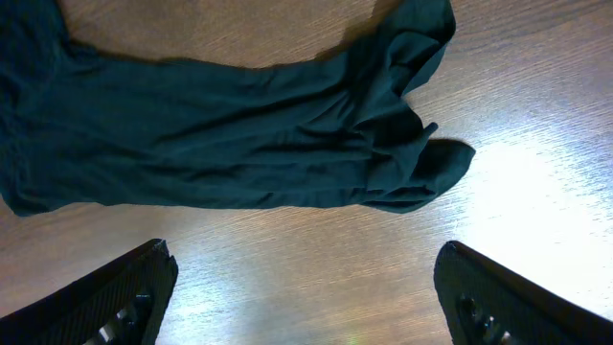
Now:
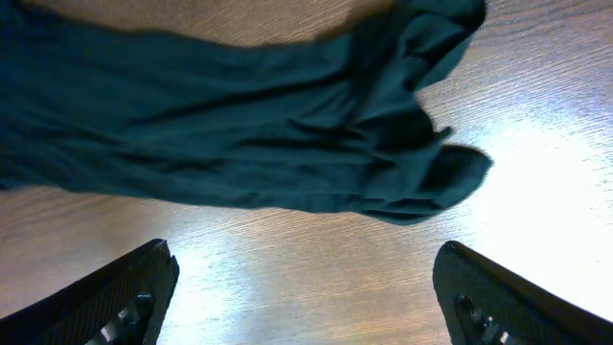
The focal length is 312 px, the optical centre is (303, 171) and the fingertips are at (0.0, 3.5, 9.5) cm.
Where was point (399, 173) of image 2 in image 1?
[395, 166]
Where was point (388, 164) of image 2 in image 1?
[384, 158]
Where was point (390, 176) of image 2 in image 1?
[387, 169]
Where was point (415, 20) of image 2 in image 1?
[397, 37]
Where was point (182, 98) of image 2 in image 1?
[205, 114]
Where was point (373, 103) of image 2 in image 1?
[367, 108]
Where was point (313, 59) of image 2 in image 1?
[316, 75]
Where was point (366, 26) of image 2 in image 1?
[359, 45]
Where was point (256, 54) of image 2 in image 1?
[267, 73]
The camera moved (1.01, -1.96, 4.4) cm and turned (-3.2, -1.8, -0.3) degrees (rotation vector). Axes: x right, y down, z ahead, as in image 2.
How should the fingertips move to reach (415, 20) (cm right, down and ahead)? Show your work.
Match in image 1: (397, 37)
Lens distortion: small
With the camera's turn undone = (397, 37) rotated by (3.2, 1.8, 0.3) degrees = (411, 15)
Parallax in y = 15 − 20 = -5 px, too small to triangulate
Estimated depth ≈ 21.1 cm
Right of the camera = (x − centre x) × depth / focal length = (415 − 303) × 21.1 / 312 = 7.6 cm
Down from the camera = (y − centre y) × depth / focal length = (20 − 171) × 21.1 / 312 = -10.2 cm
From the fingertips = (right, down, depth) − fingertips = (7.6, -10.2, 21.1) − (0.0, 3.5, 9.5) = (7.6, -13.7, 11.6) cm
Between the fingers? no
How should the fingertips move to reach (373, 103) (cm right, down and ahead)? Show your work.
Match in image 1: (367, 108)
Lens distortion: small, but there's too little parallax to triangulate reliably
Estimated depth ≈ 23.7 cm
Right of the camera = (x − centre x) × depth / focal length = (373 − 303) × 23.7 / 312 = 5.3 cm
Down from the camera = (y − centre y) × depth / focal length = (103 − 171) × 23.7 / 312 = -5.2 cm
From the fingertips = (right, down, depth) − fingertips = (5.3, -5.2, 23.7) − (0.0, 3.5, 9.5) = (5.3, -8.7, 14.2) cm
Between the fingers? no
